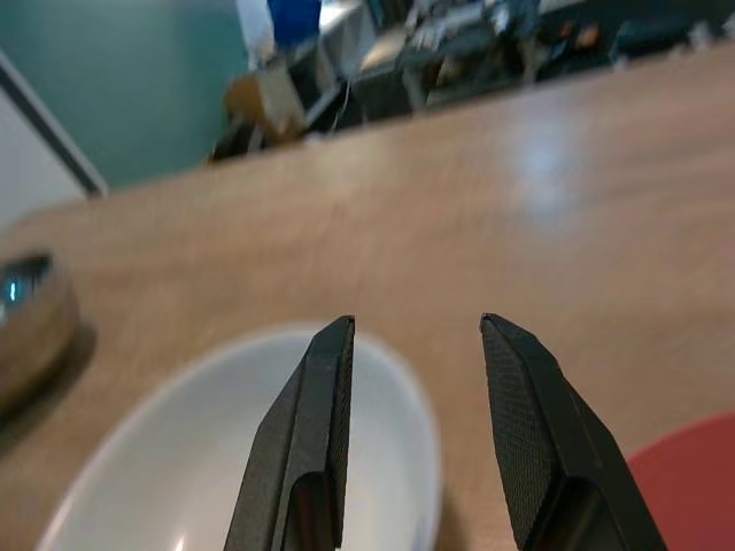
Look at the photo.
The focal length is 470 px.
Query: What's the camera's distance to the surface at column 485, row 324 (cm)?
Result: 10.4 cm
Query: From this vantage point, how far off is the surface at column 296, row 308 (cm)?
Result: 29.8 cm
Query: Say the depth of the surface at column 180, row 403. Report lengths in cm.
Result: 19.7 cm
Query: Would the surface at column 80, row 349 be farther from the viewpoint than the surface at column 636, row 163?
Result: Yep
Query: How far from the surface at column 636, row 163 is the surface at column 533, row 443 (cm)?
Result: 27.9 cm
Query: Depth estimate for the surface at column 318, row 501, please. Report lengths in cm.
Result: 6.6 cm
